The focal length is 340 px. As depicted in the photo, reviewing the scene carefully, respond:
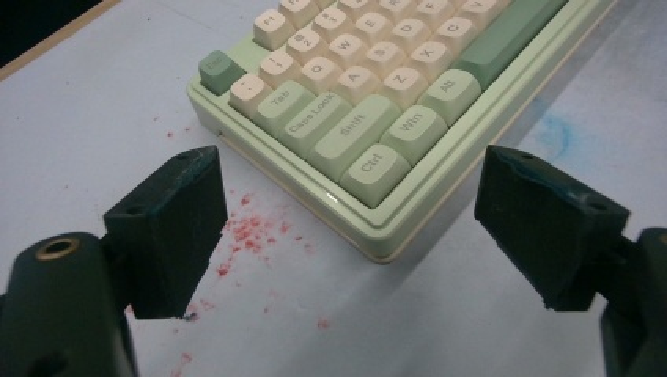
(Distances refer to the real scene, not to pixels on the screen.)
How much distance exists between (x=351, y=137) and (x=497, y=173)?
5.9cm

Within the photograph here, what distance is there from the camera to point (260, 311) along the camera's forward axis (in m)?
0.137

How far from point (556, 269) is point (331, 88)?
0.116m

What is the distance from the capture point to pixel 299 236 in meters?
0.151

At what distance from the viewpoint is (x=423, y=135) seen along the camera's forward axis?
0.129 m

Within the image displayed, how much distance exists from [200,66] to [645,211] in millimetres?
198

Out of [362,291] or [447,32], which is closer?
[362,291]

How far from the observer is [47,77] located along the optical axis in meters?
0.296

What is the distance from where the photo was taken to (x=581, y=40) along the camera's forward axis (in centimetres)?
16.3

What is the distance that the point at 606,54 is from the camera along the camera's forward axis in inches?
6.33

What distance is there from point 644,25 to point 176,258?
22.5 cm

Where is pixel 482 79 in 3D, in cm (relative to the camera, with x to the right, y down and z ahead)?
(6.1, -4.5, 14.0)

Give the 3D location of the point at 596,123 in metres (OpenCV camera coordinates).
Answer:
(0.112, -0.028, 0.144)

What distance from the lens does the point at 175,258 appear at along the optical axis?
76mm

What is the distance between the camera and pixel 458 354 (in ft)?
0.370

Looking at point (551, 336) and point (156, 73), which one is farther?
point (156, 73)

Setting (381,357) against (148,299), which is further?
(381,357)
